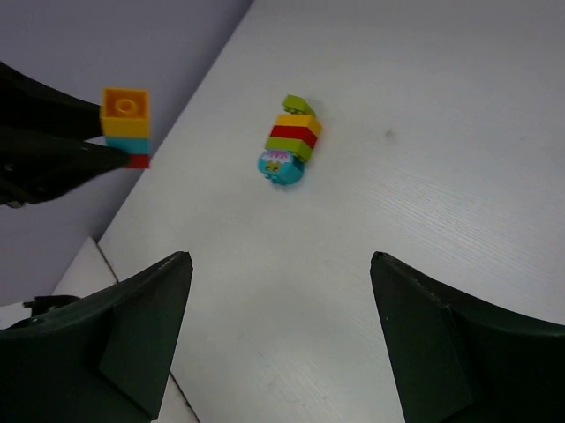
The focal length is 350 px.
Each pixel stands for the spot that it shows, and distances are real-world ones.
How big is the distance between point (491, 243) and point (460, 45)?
256mm

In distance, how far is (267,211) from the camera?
50.6cm

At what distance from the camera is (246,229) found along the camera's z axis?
0.516 m

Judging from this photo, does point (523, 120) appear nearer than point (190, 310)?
Yes

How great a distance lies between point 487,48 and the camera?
0.402 meters

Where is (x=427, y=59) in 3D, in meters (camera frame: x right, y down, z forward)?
(0.191, -0.194, 0.443)

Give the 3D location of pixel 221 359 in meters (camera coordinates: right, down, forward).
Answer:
(-0.077, 0.198, 0.456)

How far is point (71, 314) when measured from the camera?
80mm

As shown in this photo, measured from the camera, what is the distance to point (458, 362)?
0.074m

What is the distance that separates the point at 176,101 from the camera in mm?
779

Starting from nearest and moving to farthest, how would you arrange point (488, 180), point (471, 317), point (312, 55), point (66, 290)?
point (471, 317) < point (488, 180) < point (312, 55) < point (66, 290)

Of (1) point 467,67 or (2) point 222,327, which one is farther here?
(2) point 222,327

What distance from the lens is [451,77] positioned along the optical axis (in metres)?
0.415

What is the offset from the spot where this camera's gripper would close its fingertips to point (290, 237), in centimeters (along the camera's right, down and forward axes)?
(1.4, 1.6, 31.6)

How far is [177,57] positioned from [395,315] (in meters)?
0.766

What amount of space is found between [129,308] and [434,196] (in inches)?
13.91

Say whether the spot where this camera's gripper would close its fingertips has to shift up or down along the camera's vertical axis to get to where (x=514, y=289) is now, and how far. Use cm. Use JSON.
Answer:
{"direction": "down", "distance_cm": 4.9}

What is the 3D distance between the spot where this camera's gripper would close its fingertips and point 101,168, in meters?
0.199

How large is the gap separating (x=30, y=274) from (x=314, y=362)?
26.76 inches

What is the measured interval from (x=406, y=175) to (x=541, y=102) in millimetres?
147

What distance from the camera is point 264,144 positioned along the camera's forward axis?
22.18 inches

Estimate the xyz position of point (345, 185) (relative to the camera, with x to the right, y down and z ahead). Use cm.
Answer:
(8.4, -3.1, 44.5)

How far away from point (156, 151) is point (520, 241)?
0.709 m

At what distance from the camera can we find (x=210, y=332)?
19.02 inches

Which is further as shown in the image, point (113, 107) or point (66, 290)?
point (66, 290)

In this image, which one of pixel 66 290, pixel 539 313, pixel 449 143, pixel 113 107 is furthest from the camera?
pixel 66 290

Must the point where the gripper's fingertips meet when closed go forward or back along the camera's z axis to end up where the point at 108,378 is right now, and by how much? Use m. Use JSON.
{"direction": "back", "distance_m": 0.069}
